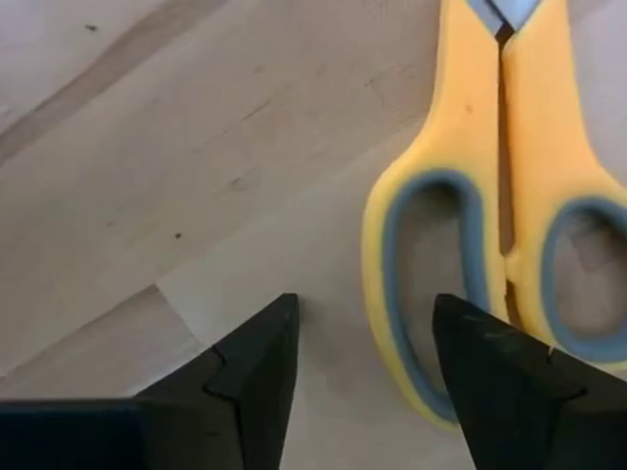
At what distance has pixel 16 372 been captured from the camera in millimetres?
109

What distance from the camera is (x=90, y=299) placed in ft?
0.340

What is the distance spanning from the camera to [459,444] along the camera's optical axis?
0.109m

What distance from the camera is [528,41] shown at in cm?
8.4

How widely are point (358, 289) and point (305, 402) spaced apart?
0.034m

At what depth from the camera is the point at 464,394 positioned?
0.087m

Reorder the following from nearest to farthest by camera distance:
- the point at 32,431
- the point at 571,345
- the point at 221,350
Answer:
the point at 32,431, the point at 221,350, the point at 571,345

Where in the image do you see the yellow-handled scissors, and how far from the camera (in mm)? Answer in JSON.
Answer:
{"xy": [523, 248], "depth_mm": 90}

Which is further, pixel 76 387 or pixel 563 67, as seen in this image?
pixel 76 387

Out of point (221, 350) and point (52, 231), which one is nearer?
point (221, 350)

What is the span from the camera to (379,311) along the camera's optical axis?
0.095 m

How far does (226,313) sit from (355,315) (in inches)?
1.23

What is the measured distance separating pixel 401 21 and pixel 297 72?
0.024m

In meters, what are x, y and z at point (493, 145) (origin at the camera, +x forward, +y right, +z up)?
(0.087, 0.038, 0.019)

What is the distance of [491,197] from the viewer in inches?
3.47

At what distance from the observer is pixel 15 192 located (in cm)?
9.8

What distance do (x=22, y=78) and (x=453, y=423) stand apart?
0.407 feet

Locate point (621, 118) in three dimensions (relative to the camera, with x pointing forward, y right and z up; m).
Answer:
(0.088, 0.066, 0.025)
